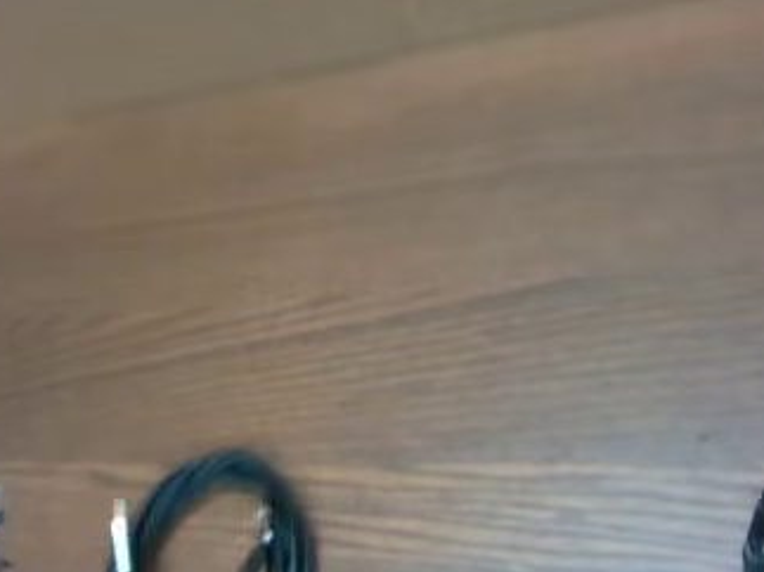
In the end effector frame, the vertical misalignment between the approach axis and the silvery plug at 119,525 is 27.7 cm down.
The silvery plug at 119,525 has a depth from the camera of 46.0 cm.
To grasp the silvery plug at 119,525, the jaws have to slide left.
